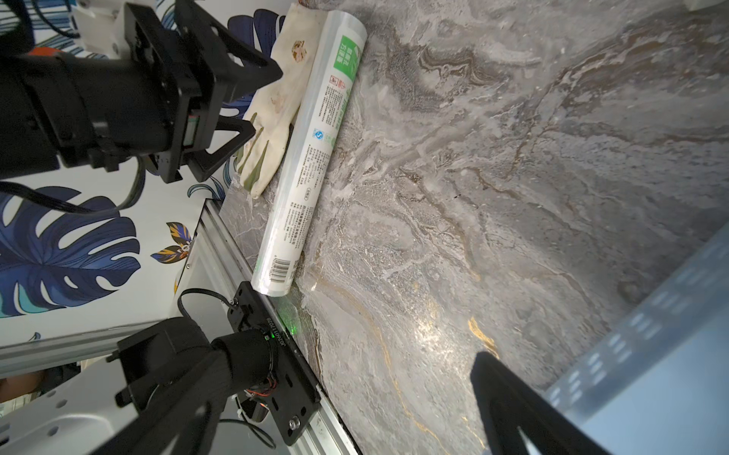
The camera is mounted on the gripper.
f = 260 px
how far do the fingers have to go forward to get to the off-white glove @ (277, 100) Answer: approx. 35.9 cm
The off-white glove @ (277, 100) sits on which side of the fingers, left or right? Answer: left
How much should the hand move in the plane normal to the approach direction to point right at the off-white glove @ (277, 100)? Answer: 12.0 cm to the left, 7.2 cm up
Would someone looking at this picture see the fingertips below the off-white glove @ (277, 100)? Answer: yes
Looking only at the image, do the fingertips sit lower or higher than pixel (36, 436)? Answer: higher
